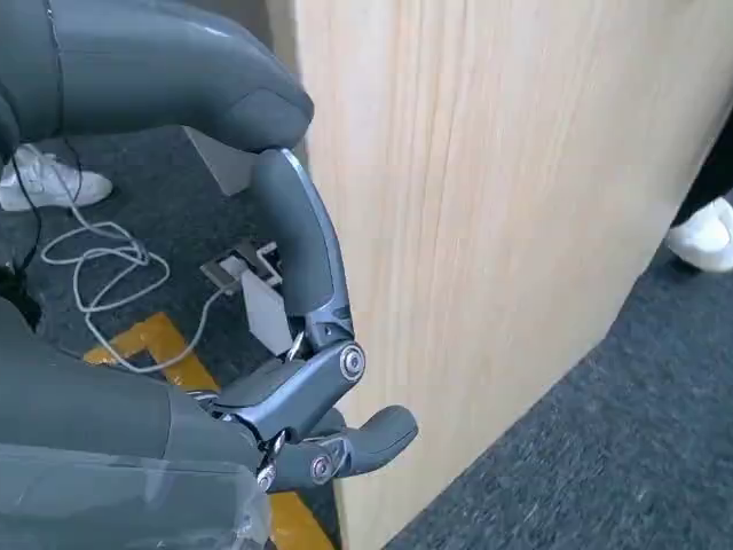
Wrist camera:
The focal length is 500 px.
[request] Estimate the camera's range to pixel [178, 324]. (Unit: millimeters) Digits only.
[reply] 906
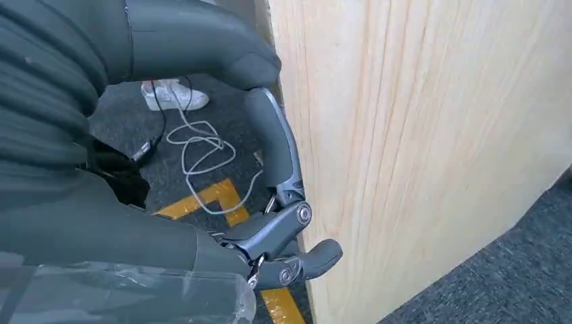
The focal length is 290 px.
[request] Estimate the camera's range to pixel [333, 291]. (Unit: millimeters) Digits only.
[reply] 351
